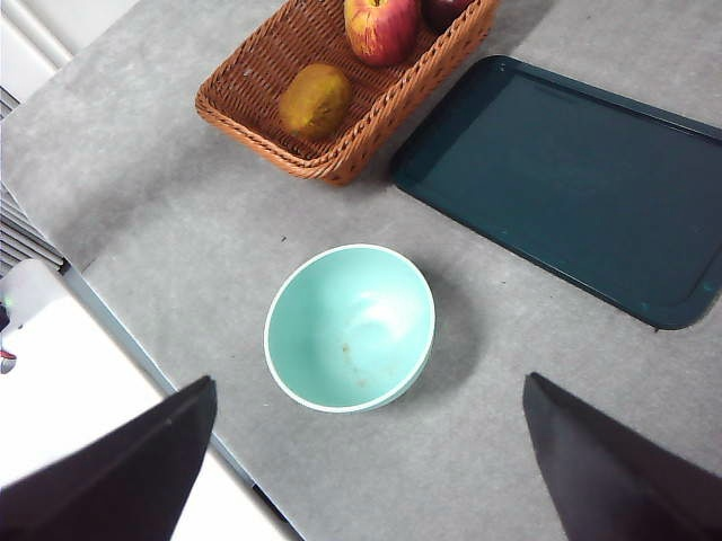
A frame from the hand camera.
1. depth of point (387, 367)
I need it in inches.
14.6
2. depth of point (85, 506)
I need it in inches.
3.0
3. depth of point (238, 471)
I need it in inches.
14.9
